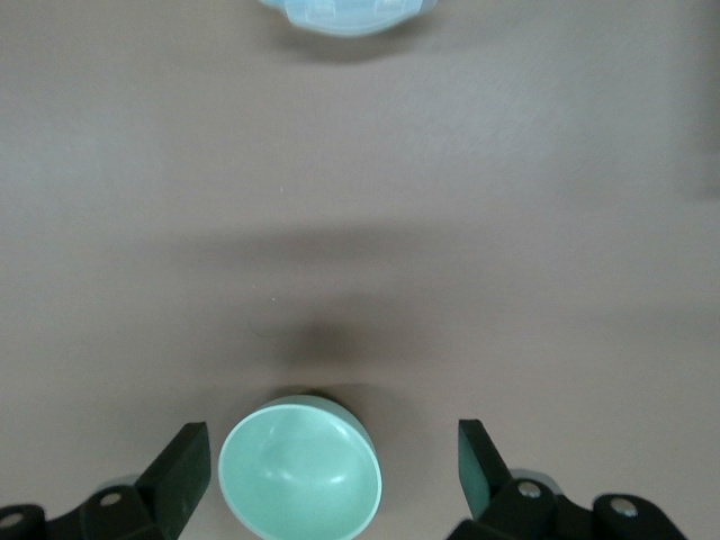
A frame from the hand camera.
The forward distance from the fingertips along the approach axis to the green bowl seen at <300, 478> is 21.5cm.
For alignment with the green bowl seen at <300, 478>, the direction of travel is left.
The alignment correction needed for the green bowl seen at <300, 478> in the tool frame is 4.4cm left and 15.5cm down.
